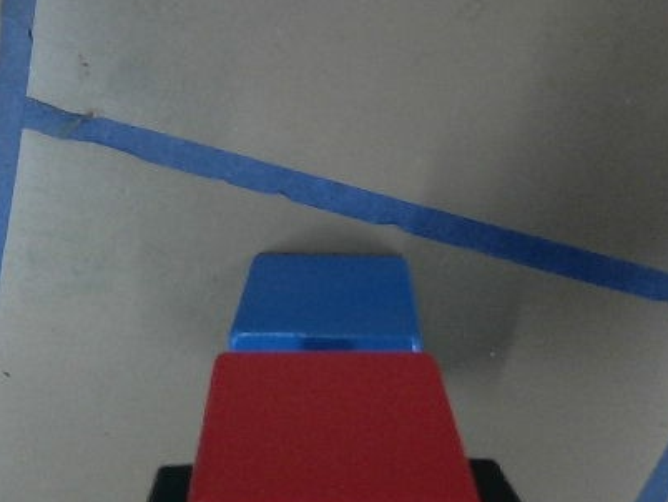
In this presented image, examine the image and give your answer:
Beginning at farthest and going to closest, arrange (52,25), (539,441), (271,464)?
1. (539,441)
2. (52,25)
3. (271,464)

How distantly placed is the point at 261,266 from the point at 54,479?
0.12 meters

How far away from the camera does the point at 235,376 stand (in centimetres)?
16.2

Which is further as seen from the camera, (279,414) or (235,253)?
(235,253)

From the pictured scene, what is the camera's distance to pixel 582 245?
0.24 meters

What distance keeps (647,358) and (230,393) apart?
0.504 ft

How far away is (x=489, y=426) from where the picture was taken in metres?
0.27

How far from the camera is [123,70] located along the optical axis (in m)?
0.22

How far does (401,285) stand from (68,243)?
0.11 meters

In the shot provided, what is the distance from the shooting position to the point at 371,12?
0.696 feet

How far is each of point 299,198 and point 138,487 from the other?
0.13m

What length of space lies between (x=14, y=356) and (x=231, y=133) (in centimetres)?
11.2

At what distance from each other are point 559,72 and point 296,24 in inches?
2.90

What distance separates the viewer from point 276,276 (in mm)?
228

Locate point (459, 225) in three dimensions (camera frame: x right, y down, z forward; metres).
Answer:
(0.038, -0.008, 0.237)

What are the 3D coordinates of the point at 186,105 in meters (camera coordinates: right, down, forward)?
(-0.043, -0.043, 0.223)

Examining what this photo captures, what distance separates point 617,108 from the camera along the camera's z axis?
222 millimetres

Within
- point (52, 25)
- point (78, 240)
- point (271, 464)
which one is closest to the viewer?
point (271, 464)

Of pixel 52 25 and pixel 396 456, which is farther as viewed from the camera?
pixel 52 25

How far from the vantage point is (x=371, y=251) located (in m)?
0.24

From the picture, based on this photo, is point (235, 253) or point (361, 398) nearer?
point (361, 398)

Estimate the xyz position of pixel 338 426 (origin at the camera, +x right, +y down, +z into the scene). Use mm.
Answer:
(1, 33, 148)

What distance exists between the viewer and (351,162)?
9.03 inches
